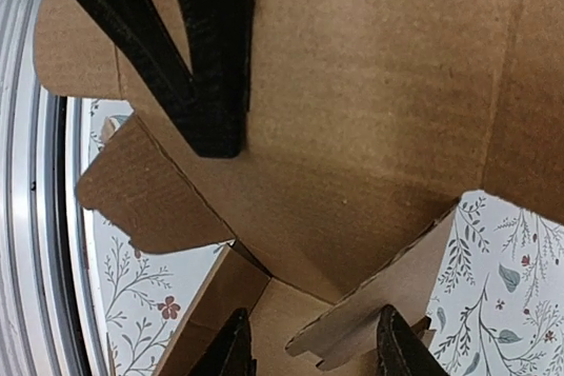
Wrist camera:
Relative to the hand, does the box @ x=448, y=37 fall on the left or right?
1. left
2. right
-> 2.
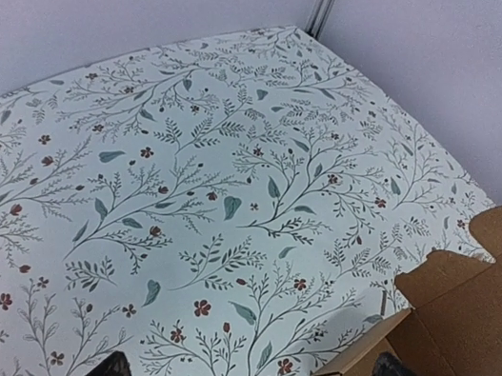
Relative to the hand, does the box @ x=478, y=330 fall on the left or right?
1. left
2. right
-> 2.
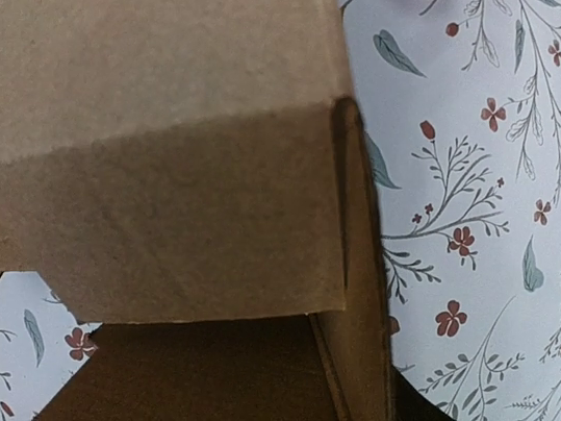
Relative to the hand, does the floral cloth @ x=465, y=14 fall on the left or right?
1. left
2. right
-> 2.
